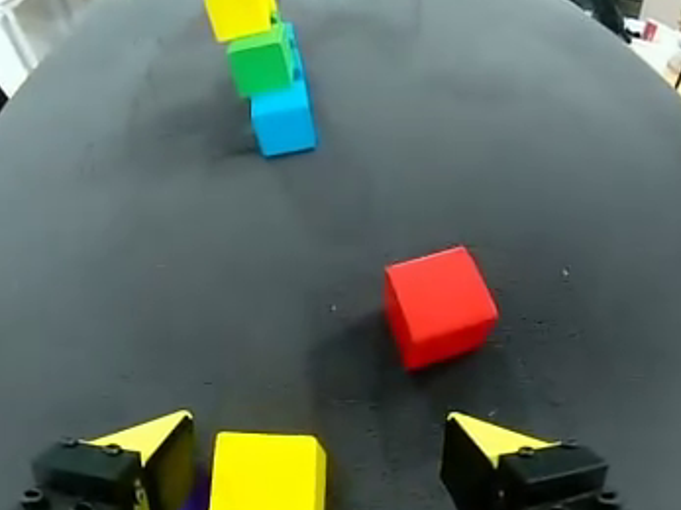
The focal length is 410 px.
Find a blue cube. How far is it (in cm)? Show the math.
Position in the image: (283, 120)
Edges: (251, 111), (309, 100)
Size in pixels = √((309 − 251)² + (111 − 100)²) = 59 px
True size ≈ 3.0 cm
Distance = focal length × true size ÷ size in pixels = 410 × 3.0 ÷ 59 = 20.8 cm
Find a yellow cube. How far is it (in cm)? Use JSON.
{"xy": [265, 473], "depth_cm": 10.7}
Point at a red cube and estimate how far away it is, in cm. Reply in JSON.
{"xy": [440, 305], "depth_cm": 13.1}
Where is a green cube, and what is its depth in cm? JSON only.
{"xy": [261, 59], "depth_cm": 19.5}
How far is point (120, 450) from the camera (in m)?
0.077
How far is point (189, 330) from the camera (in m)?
0.170
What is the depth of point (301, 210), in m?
0.201
